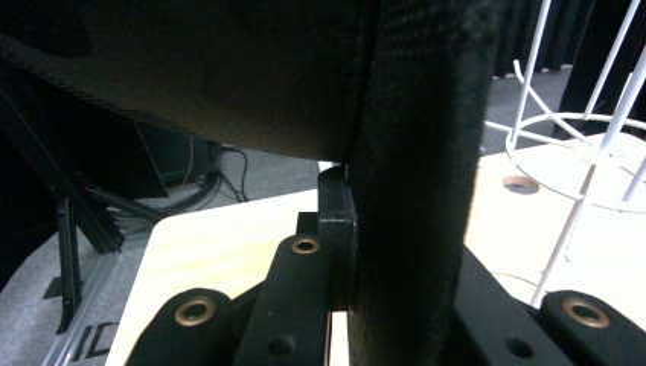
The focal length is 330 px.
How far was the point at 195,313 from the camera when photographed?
62 millimetres

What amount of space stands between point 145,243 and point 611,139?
4.873 ft

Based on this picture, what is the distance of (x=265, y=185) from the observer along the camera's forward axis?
1599 millimetres

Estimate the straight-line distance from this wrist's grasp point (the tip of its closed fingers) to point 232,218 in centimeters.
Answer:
41.3

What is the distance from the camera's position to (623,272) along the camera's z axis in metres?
0.35

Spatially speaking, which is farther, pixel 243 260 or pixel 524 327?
pixel 243 260

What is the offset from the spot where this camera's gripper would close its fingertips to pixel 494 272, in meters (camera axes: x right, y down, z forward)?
(0.183, 0.098, 0.259)

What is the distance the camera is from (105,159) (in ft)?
4.03

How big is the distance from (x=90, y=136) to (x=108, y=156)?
9.4 cm

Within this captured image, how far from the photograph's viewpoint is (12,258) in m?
1.06

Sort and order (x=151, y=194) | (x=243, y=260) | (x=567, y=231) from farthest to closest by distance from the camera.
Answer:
(x=151, y=194) → (x=243, y=260) → (x=567, y=231)

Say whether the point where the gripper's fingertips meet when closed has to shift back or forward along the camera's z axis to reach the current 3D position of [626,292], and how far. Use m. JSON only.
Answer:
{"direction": "forward", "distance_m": 0.225}

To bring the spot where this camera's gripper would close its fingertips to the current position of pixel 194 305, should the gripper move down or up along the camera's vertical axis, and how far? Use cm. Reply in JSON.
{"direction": "down", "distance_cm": 2.1}

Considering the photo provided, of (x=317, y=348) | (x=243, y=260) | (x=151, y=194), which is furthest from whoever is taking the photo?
(x=151, y=194)

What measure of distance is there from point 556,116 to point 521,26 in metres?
2.32

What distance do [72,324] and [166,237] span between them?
91.1 centimetres

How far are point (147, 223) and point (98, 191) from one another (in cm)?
24.2

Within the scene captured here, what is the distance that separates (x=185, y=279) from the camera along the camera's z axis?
16.16 inches

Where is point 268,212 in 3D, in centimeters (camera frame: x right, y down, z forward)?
(-8.1, 4.4, 49.7)

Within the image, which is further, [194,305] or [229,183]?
[229,183]

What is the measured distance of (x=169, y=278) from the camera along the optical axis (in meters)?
0.41

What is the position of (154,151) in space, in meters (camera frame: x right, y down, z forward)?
(-0.686, -0.129, 1.342)

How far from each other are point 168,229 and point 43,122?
883 millimetres

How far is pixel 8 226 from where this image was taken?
1039 mm

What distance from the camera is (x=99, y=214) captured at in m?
1.24

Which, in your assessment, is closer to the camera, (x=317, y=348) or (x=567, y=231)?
(x=317, y=348)

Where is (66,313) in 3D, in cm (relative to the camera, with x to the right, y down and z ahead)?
(-83.8, 42.4, 107.0)
